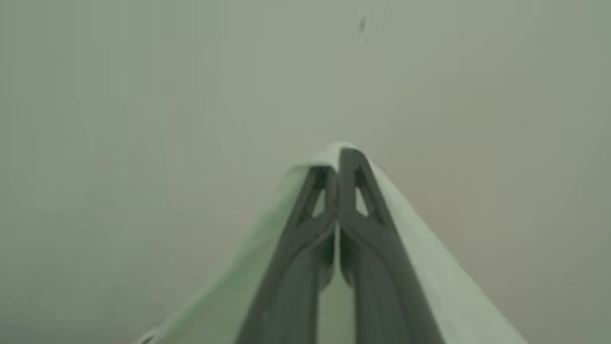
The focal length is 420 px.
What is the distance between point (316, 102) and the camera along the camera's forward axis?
13.21 inches

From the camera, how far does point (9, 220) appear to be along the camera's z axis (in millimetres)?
322

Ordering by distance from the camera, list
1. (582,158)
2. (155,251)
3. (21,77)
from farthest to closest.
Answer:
1. (582,158)
2. (155,251)
3. (21,77)

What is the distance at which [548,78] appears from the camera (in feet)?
1.200

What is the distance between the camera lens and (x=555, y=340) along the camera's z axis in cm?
44.4

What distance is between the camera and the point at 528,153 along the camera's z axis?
382mm

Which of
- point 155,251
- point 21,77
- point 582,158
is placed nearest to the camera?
point 21,77

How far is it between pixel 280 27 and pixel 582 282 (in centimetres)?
40.9

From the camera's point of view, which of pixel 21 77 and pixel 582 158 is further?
pixel 582 158

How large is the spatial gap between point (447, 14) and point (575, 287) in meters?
0.323

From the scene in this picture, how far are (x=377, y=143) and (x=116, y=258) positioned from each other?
0.232 meters

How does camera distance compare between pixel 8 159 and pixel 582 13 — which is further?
pixel 582 13

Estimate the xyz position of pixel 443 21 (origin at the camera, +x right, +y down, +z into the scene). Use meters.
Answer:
(0.116, -0.127, 0.336)

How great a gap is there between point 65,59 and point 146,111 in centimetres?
6.4

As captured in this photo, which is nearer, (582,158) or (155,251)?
(155,251)

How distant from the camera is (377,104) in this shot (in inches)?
13.58

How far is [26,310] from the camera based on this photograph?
1.122 feet

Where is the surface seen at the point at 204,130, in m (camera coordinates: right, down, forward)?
(-0.078, -0.033, 0.327)

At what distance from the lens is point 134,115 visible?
0.316 metres

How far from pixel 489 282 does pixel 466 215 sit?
7.9 centimetres

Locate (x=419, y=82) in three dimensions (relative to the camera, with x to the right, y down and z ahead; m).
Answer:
(0.097, -0.076, 0.346)

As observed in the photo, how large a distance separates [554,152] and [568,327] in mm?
204

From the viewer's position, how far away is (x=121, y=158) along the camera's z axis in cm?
32.3
